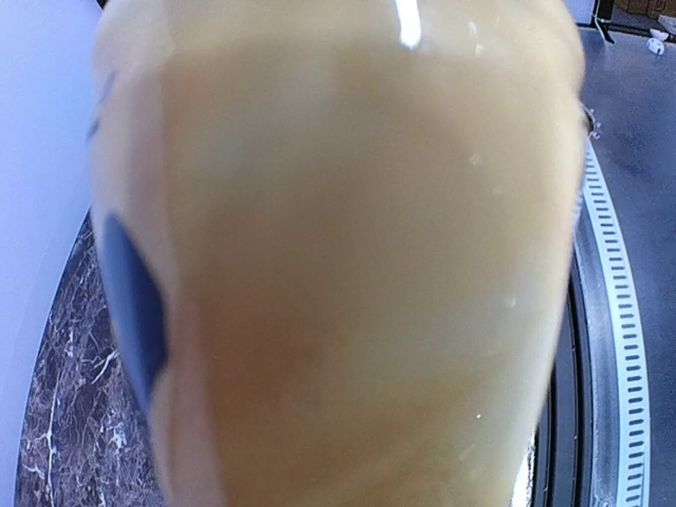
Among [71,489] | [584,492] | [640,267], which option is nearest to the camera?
[584,492]

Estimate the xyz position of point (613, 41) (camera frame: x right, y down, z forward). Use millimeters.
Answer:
(552, -414, 465)

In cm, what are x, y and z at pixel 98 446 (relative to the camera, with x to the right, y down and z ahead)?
(-29.8, 24.7, 35.7)

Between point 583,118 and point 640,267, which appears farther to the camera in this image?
point 583,118

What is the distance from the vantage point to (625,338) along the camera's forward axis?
0.892ft

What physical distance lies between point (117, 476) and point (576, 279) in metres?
0.57

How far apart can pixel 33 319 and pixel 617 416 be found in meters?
0.82

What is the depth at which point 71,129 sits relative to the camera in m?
0.55

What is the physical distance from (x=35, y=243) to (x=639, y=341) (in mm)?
861

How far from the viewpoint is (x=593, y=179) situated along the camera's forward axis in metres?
0.36

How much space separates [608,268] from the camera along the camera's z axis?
308 millimetres

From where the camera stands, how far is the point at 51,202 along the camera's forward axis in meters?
0.52

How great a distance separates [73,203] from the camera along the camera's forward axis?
0.56 m

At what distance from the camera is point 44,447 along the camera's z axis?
372mm

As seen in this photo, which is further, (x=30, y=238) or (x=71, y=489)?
(x=30, y=238)

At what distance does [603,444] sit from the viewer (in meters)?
0.24

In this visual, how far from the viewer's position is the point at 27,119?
454mm

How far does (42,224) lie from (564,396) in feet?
2.57

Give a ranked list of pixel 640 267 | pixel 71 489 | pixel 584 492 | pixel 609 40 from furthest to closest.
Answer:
pixel 609 40
pixel 71 489
pixel 640 267
pixel 584 492

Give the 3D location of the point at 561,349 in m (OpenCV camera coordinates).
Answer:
(0.223, 0.090, 0.291)

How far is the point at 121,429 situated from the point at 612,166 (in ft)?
2.31

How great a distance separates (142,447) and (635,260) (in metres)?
0.60

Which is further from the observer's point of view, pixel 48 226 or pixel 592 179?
pixel 48 226
